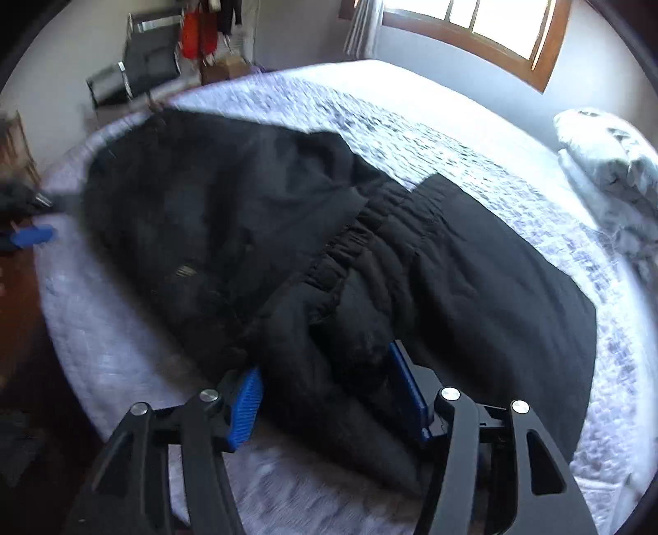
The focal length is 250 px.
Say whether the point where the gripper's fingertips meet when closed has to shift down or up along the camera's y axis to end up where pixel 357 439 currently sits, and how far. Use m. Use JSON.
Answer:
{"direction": "down", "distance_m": 0.048}

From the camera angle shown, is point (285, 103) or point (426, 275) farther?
point (285, 103)

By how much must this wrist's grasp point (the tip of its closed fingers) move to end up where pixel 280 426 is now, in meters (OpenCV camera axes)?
(-0.031, 0.055, 0.006)

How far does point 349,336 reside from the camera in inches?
4.57

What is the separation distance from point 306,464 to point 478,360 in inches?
4.80

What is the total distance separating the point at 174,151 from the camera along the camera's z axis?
21.3cm

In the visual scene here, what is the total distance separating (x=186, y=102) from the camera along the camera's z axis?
1.452ft

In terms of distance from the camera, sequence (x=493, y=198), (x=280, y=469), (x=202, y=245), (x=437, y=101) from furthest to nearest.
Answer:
(x=437, y=101) > (x=493, y=198) > (x=202, y=245) > (x=280, y=469)

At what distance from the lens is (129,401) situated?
121 mm

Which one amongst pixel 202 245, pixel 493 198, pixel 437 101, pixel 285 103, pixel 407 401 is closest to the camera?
pixel 407 401

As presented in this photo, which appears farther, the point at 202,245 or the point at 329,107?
the point at 329,107

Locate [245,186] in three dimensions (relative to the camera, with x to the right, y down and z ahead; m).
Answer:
(-0.070, -0.077, 0.194)

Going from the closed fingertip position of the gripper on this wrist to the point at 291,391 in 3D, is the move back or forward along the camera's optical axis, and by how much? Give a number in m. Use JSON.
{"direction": "back", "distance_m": 0.022}

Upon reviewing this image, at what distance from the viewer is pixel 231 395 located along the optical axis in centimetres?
7.6

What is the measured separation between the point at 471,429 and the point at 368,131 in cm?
48.0

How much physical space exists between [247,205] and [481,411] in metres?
0.193

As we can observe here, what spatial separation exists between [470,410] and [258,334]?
88mm

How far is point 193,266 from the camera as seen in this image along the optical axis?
6.04 inches

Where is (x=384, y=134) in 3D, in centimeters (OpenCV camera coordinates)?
(10.6, -27.4, 41.5)

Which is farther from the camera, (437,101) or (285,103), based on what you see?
(437,101)

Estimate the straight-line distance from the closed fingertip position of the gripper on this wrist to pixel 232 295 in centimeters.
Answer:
6.8

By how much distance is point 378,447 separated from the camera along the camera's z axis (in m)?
0.112

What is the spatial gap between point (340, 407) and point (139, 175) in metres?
0.274

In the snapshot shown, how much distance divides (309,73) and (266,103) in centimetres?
45.6

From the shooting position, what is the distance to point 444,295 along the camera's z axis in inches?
5.13

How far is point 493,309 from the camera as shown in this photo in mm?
126

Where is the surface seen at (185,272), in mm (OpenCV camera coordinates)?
(-97, -4, 150)
